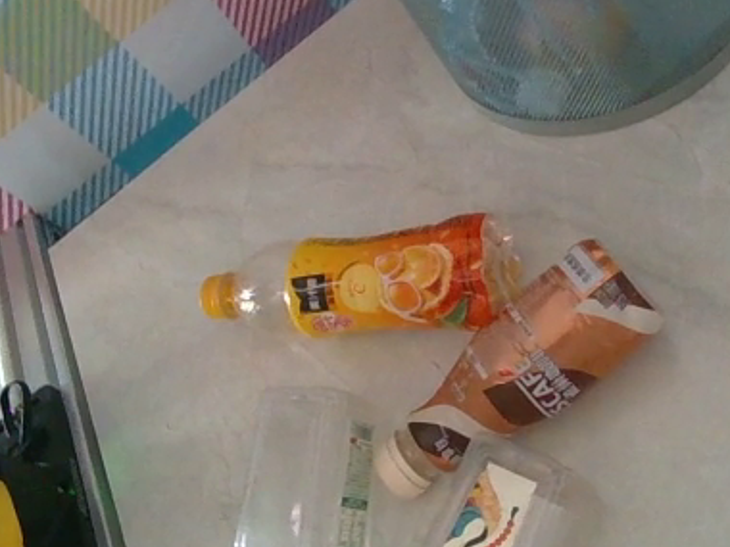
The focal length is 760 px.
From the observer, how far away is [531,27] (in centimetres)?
39.3

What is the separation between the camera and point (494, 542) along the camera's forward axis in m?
0.33

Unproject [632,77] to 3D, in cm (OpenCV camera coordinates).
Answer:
(15.5, -11.4, 42.8)

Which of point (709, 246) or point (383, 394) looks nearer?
point (709, 246)

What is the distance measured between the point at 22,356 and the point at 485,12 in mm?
464

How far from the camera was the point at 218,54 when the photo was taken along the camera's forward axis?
707 millimetres

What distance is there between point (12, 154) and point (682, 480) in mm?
608

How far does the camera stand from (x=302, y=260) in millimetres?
449

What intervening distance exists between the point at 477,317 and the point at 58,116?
1.515ft

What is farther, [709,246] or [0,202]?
[0,202]

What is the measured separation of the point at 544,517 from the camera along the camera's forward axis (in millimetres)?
329

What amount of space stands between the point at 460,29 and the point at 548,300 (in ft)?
0.57

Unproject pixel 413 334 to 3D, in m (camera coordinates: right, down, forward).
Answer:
(0.030, 0.037, 0.463)

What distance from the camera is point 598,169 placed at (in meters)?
0.46

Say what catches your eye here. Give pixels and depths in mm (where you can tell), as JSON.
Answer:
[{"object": "clear bottle", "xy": [302, 507]}, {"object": "orange-label bottle", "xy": [371, 277], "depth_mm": 426}, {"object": "brown-label bottle", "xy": [542, 367], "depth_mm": 362}]

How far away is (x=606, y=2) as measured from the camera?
0.37m

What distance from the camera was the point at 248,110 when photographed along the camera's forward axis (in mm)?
648

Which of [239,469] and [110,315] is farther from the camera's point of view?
[110,315]
